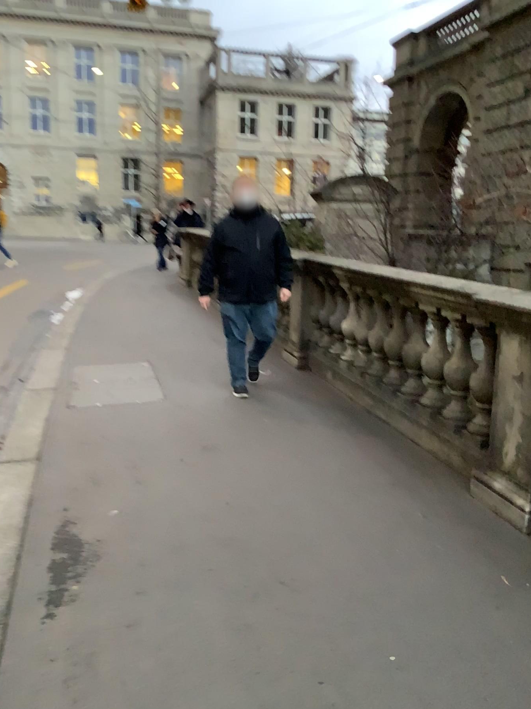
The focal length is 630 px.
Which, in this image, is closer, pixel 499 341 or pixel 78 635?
pixel 78 635

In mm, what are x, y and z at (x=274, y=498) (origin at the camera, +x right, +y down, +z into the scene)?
(44, 739, 3236)

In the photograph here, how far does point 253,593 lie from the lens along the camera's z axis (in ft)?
8.03

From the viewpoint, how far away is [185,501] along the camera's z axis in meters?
3.20

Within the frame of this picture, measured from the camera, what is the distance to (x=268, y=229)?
16.1 feet

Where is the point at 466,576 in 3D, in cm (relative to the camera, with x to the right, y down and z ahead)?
(82, 90, 256)

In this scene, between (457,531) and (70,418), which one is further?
(70,418)

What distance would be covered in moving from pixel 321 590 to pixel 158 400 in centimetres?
270

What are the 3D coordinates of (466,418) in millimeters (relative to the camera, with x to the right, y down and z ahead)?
(1161, 370, 3622)

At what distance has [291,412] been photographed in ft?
15.3

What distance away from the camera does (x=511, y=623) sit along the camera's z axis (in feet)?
7.47

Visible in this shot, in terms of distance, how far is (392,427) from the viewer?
14.1ft

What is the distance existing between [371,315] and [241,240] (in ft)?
3.78

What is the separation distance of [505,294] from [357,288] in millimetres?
1989

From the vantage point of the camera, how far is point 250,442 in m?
4.02

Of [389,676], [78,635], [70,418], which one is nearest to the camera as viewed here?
[389,676]

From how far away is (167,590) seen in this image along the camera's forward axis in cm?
247

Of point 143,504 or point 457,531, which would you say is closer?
point 457,531

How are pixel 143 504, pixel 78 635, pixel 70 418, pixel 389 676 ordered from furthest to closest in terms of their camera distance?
pixel 70 418 > pixel 143 504 > pixel 78 635 > pixel 389 676

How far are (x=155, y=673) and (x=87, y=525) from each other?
42.0 inches

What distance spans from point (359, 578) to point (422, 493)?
91cm

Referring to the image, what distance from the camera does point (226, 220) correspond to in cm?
486

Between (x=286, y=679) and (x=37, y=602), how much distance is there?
1021 mm
